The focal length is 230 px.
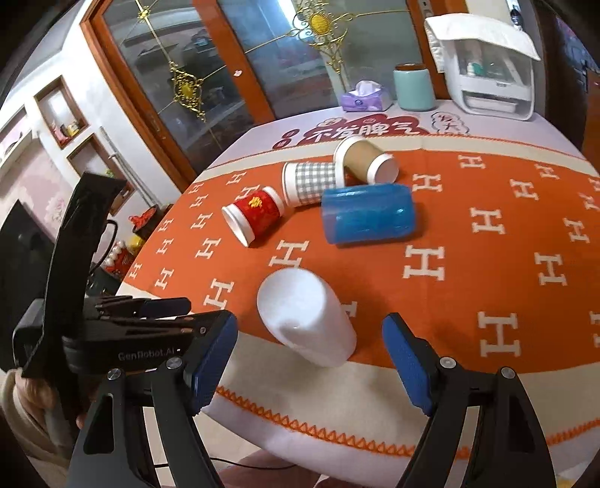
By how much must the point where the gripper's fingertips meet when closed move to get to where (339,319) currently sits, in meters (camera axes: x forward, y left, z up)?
(0.036, -0.021, -0.009)

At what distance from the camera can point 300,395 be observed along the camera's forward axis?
0.201 metres

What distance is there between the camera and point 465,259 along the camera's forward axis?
22.6cm

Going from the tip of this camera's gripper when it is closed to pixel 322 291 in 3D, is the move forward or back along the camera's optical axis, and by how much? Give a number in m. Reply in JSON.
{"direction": "forward", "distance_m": 0.028}

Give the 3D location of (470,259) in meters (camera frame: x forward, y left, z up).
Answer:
(0.223, -0.189, -0.002)

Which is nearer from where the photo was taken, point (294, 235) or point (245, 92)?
point (294, 235)

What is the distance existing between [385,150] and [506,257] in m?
0.318

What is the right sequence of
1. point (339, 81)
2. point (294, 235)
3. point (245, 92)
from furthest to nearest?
point (245, 92), point (339, 81), point (294, 235)

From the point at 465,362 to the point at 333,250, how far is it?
0.210 metres

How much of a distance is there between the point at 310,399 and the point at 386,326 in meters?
0.135

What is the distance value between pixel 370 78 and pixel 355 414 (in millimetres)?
947

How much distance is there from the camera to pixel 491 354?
15.6 cm

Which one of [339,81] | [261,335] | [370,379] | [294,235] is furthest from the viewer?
[339,81]

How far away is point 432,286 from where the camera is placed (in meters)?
0.224

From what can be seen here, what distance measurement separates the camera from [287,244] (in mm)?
339

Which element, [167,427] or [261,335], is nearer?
[167,427]

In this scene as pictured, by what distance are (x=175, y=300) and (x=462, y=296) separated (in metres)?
0.306

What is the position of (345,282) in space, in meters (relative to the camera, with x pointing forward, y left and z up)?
(0.267, -0.042, -0.029)

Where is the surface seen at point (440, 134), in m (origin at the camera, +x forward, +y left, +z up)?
(0.400, -0.290, 0.273)

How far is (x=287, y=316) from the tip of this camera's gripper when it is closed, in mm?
29

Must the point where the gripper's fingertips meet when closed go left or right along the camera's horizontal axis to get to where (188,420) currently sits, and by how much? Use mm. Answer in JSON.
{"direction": "left", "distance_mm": 37}

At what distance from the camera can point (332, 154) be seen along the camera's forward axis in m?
0.470

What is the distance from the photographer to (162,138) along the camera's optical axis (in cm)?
104.8

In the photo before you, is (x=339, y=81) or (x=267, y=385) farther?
(x=339, y=81)

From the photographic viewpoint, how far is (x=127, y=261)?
1.162 metres

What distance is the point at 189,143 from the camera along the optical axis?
3.648ft

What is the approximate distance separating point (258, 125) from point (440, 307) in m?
0.991
